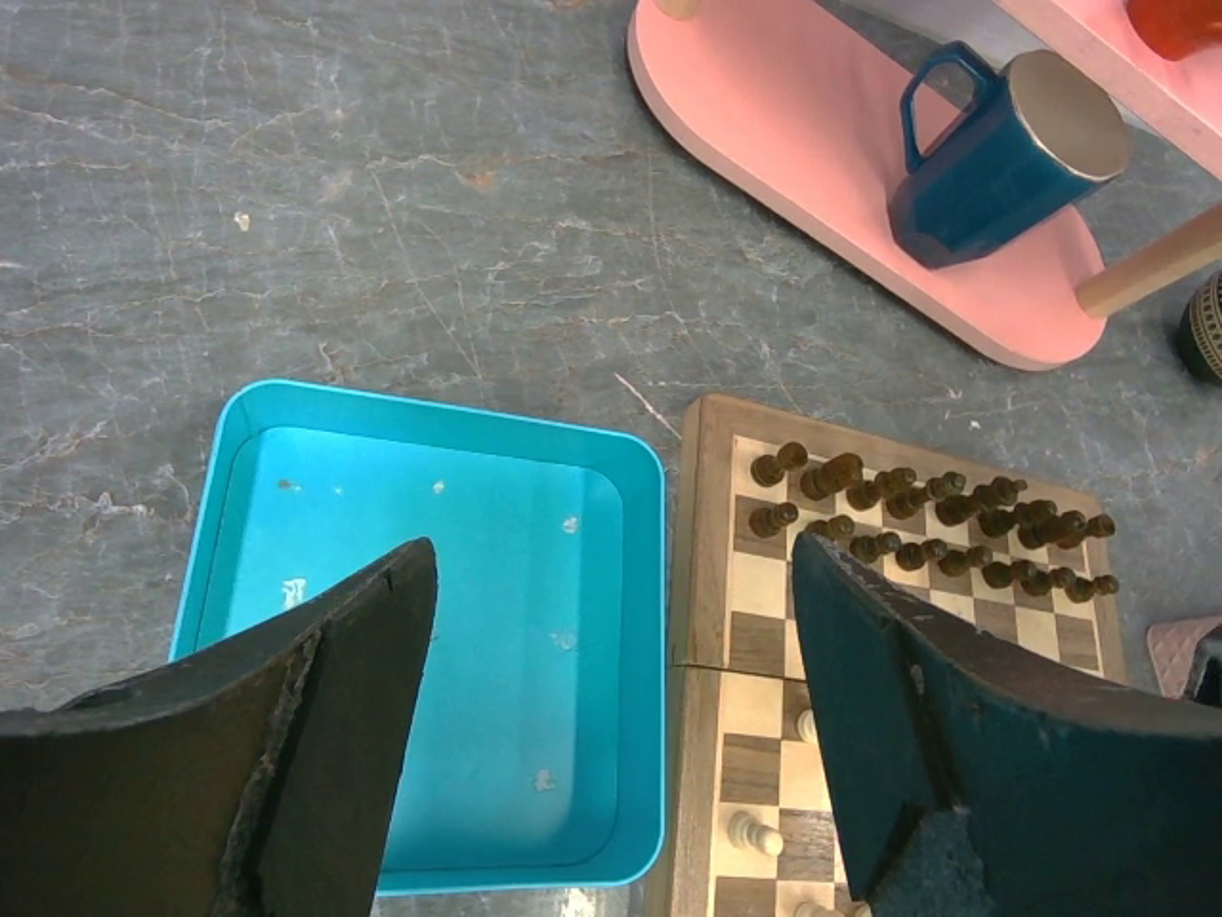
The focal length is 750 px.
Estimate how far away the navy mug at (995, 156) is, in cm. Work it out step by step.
Real size ≈ 11.0 cm
Edges: (933, 54), (1037, 224)
Apparent size = sqrt((1037 - 933)^2 + (224 - 54)^2) = 199 px
Depth = focal length * real size / apparent size = 750 * 11.0 / 199 = 41.5 cm
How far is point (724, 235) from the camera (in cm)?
46.9
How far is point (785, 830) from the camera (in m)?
0.340
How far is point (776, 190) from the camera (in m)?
0.459
